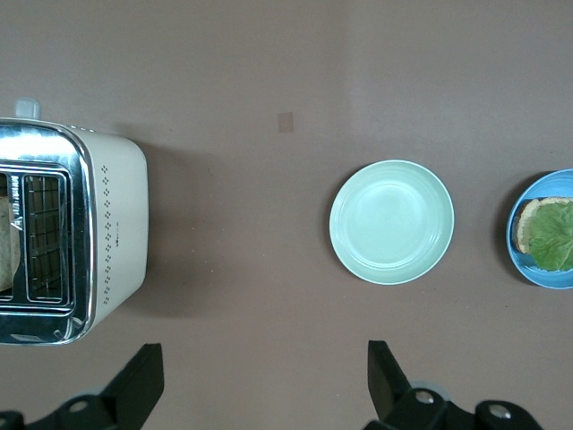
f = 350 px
**How far the fingers are from the toaster?
A: 0.30 metres B: 0.08 metres C: 0.04 metres D: 0.16 metres**
A

**I need the approach-axis distance from the fingertips to the pale mint-green plate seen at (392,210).
A: 0.40 metres B: 0.16 metres C: 0.25 metres**
A

**how far is the pale mint-green plate off the gripper centerline, left or right?
A: 0.18 metres to the left B: 0.18 metres to the right**
B

**In the picture from the camera on the wrist, what's the up/down difference between the pale mint-green plate and the gripper's direction line?
A: 0.04 metres up B: 0.04 metres down**
A

